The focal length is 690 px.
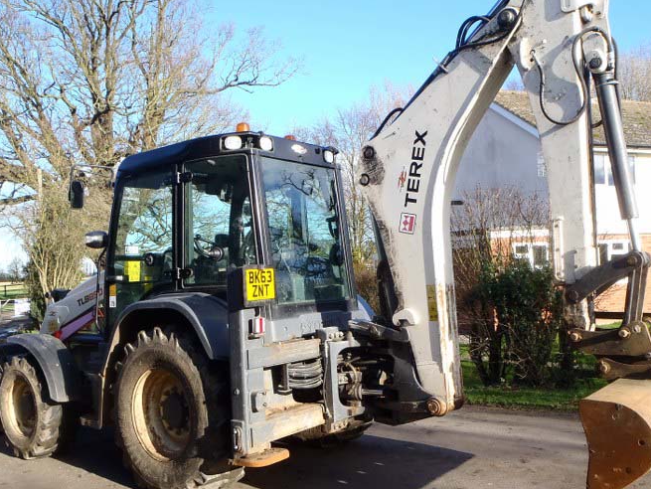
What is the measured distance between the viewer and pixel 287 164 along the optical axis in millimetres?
5526

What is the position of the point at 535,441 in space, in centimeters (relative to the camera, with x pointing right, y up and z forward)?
(195, -184, 648)

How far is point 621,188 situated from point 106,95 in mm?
21512

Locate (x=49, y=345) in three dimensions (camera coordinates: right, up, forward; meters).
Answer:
(-2.57, -0.94, 6.39)

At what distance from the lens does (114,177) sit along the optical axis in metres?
6.21

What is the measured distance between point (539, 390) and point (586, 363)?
0.86 m

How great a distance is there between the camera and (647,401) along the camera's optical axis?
350 cm

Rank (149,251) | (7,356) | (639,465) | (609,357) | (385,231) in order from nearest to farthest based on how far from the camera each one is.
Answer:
(639,465), (609,357), (385,231), (149,251), (7,356)

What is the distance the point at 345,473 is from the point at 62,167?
60.4 ft

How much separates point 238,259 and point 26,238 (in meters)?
14.8

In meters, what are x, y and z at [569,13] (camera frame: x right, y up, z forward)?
(1.45, 1.38, 4.16)

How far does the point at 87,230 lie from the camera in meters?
18.2

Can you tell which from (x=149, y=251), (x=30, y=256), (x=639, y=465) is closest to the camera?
(x=639, y=465)

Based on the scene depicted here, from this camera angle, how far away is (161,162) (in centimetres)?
566

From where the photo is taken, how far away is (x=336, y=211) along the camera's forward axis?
5.96 m

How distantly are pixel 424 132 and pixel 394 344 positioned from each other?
1498 millimetres

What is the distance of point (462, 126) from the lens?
15.2 feet

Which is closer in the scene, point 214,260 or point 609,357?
point 609,357

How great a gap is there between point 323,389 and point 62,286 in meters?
14.5

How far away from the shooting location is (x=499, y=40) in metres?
4.41

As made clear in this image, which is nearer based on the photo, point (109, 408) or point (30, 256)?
point (109, 408)

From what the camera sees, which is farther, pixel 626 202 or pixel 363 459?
pixel 363 459

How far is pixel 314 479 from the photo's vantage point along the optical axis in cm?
561
